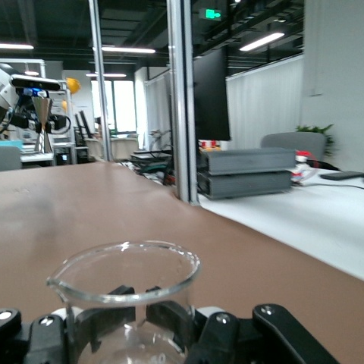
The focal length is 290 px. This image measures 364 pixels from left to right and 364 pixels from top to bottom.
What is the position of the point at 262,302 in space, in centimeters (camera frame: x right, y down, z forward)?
(8.3, 12.5, 31.0)

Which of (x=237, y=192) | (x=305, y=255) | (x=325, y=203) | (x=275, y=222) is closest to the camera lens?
(x=305, y=255)

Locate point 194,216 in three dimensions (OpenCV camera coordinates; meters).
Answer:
(0.025, 0.071, 0.608)

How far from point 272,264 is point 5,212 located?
25.22 inches

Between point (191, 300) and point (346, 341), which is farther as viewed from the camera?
point (346, 341)

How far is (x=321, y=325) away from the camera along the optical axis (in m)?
0.28

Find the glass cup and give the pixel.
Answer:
[126,284]

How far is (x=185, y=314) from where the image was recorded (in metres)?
0.11

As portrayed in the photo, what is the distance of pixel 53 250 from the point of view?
18.15 inches

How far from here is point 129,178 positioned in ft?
3.68

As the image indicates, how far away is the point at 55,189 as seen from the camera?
984mm

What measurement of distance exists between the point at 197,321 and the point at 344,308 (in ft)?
0.81

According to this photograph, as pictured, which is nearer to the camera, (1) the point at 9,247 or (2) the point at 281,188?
(1) the point at 9,247

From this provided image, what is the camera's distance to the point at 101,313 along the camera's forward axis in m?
0.10

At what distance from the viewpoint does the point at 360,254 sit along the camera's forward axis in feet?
1.45

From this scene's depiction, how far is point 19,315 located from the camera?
0.10 metres

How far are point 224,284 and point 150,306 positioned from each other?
0.865 ft

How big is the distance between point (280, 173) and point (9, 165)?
2.22m
